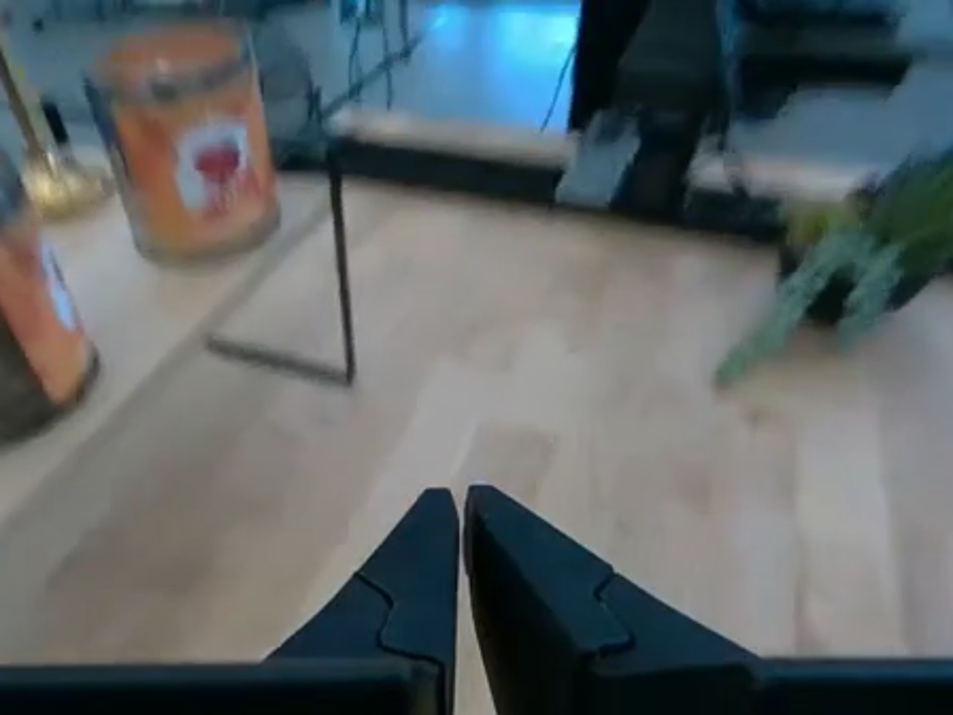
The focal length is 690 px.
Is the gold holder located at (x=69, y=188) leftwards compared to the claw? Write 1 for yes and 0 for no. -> 1
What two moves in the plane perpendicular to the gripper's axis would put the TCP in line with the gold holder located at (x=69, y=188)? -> 19.3 centimeters left, then 3.1 centimeters up
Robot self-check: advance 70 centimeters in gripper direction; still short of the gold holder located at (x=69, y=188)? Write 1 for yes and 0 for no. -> 0
